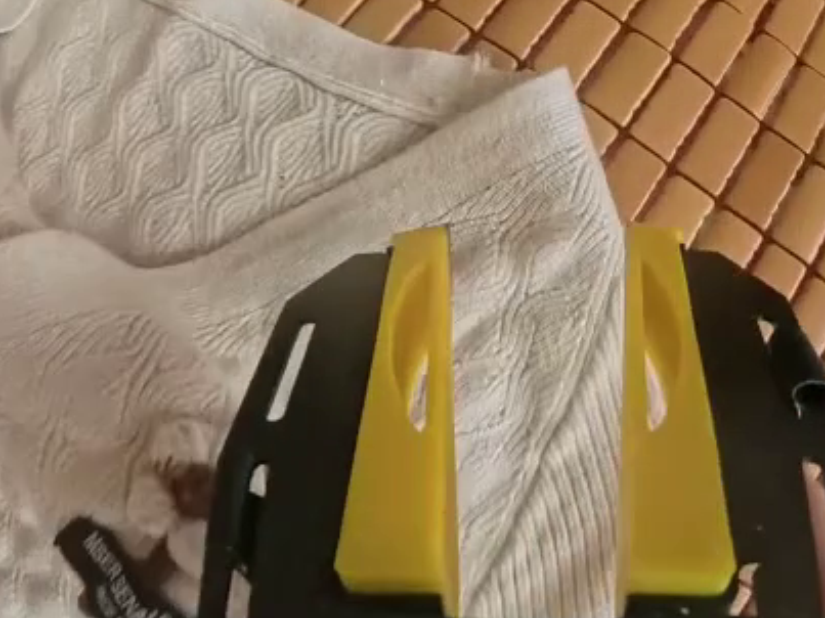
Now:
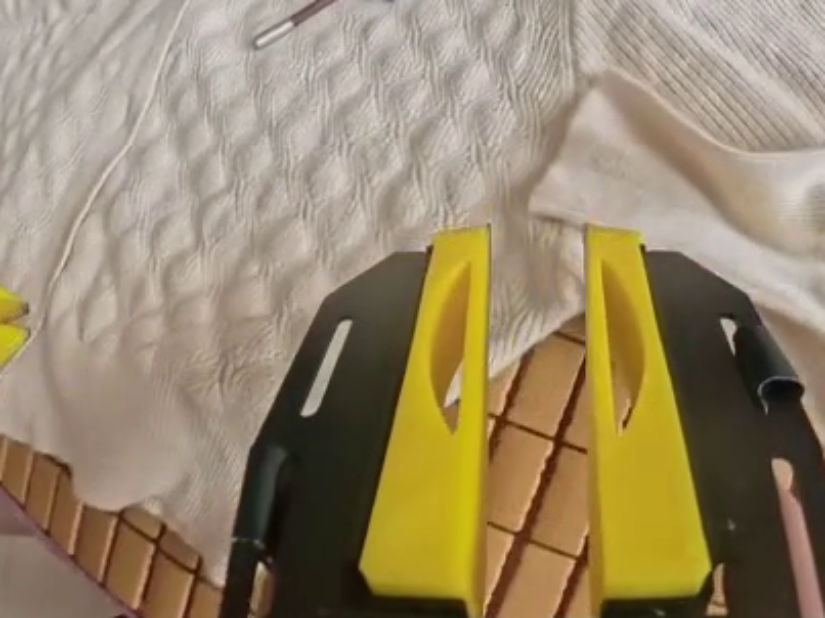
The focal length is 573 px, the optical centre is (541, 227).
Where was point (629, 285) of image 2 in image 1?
moved
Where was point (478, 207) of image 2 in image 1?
out of view
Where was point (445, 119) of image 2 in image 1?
out of view
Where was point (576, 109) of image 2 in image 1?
out of view
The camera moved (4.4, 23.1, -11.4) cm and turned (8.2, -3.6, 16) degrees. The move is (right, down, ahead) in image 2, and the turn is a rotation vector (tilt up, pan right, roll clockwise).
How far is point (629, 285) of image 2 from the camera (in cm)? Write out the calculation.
Same point in image 1: it moved, so can't triangulate
Depth ≈ 9.8 cm
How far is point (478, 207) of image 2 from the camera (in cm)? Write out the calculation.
Same point in image 1: out of view, so can't triangulate
Depth ≈ 25.3 cm
